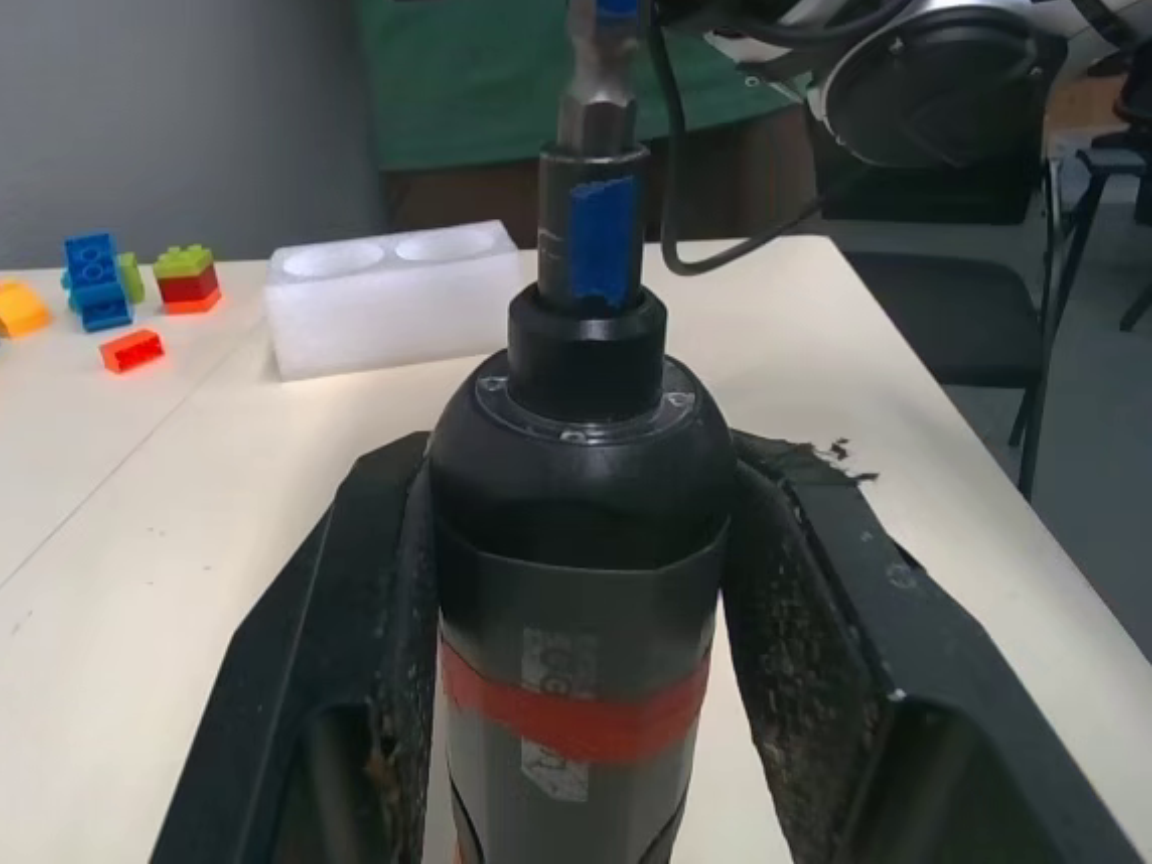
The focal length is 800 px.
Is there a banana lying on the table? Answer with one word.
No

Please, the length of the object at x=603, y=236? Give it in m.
0.010 metres

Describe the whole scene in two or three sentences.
Two dark gripper fingers hold a black and grey tool with a red band and a metal bit pointing upward, above a pale tabletop. Colourful toy bricks and a white block with two round recesses sit toward the back of the table. Behind it are a grey surface, green fabric, a dark chair and part of a white and black machine with a cable.

